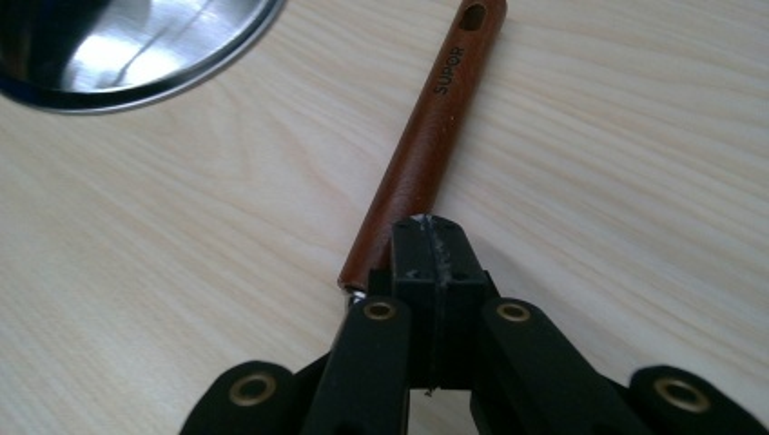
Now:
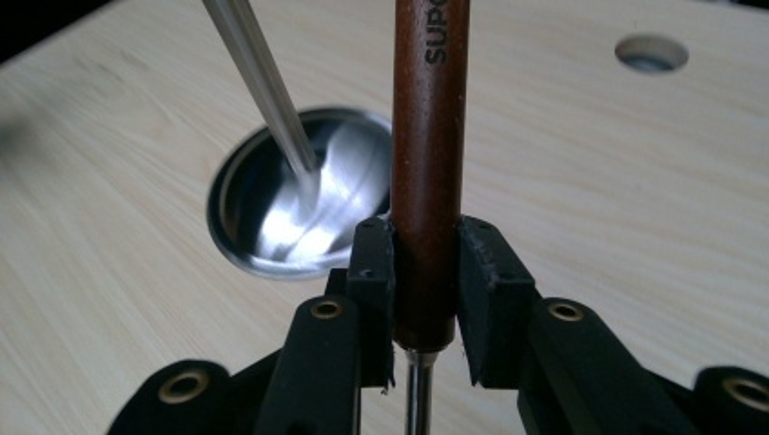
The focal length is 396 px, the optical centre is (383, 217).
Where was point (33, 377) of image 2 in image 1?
out of view
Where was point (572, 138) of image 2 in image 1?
out of view
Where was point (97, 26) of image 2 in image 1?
out of view
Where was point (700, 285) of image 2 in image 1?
[667, 100]
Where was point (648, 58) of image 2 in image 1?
out of view
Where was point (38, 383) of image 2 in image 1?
out of view
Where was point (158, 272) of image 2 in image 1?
out of view
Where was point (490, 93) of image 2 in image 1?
out of view
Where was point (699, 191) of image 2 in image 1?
out of view
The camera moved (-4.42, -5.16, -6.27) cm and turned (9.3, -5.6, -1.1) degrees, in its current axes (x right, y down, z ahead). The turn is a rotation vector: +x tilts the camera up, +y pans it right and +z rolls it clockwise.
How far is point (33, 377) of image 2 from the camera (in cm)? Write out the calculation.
Match in image 1: out of view, so can't triangulate
Depth by eye: about 22.5 cm
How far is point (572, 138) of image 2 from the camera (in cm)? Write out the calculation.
Match in image 1: out of view, so can't triangulate
Depth by eye: about 26.1 cm
